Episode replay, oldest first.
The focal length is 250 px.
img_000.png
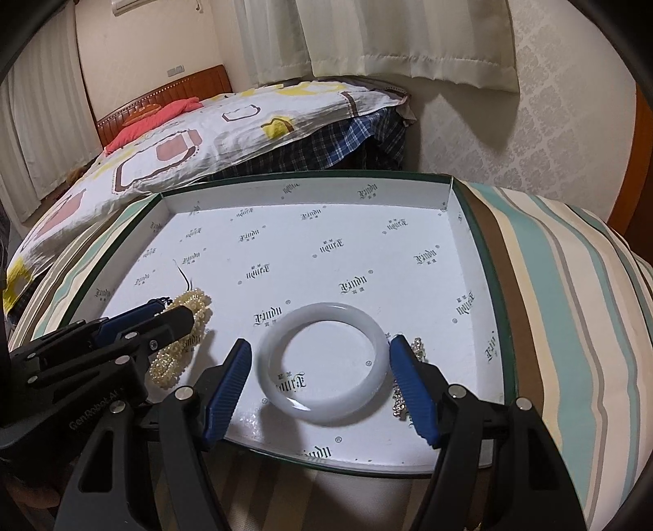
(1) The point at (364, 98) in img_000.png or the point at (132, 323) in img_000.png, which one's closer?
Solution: the point at (132, 323) in img_000.png
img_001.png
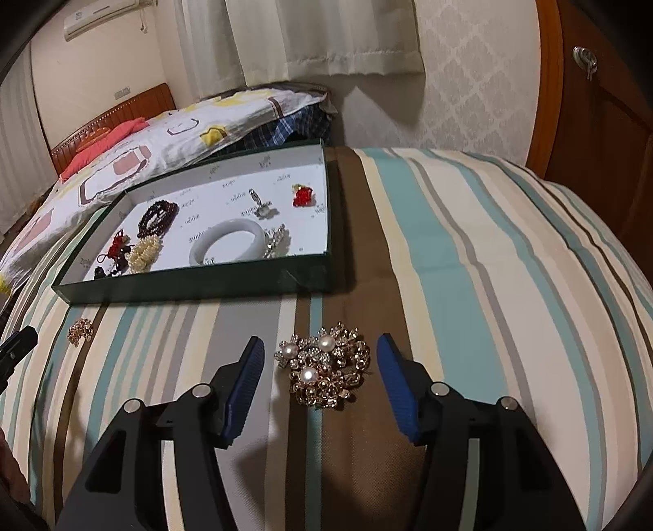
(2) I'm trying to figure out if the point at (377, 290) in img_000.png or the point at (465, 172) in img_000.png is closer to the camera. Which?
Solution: the point at (377, 290) in img_000.png
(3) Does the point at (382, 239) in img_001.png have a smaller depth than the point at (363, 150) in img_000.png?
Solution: yes
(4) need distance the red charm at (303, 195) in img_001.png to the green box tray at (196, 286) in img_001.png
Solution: 0.134 m
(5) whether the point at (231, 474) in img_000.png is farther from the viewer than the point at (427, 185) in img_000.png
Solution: no
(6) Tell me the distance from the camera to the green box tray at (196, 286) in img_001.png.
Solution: 0.159 m
